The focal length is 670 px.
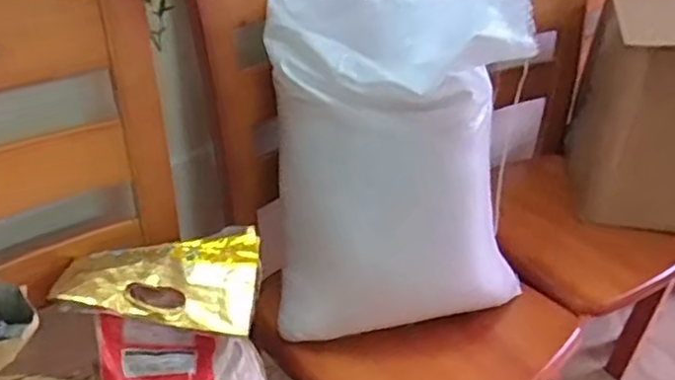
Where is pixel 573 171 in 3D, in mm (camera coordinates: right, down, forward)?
(452, -30, 1301)

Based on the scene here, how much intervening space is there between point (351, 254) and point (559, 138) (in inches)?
29.91

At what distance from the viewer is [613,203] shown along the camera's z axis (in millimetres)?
1245

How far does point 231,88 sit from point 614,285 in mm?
697

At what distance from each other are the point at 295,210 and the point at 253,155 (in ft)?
0.341

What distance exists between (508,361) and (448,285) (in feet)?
0.517

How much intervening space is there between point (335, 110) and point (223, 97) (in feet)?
0.529

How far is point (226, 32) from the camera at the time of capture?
0.852 metres

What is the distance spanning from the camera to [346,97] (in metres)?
0.800

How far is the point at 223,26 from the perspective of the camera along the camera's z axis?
2.778ft

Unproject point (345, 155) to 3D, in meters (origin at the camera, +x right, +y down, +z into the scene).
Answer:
(0.010, -0.038, 0.835)

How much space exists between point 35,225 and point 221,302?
0.766 ft

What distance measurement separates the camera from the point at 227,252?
791 millimetres

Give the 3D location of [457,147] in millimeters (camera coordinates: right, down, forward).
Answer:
(146, -48, 829)

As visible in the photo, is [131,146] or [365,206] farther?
[365,206]

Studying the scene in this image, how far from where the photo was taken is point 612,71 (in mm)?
1141

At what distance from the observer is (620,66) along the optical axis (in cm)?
111.7

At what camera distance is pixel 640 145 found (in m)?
1.137

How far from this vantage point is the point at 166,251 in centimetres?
78.2
